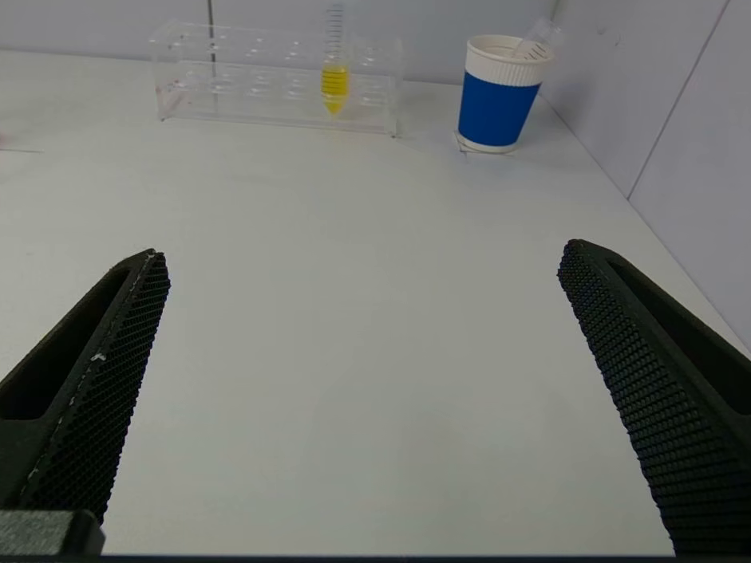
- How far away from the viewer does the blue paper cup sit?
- Along the camera's viewing axis, the blue paper cup is 45.1 cm out.
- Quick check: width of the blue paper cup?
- The physical width of the blue paper cup comes out to 6.3 cm.
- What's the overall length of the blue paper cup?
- A ruler laid along the blue paper cup would read about 11.1 cm.
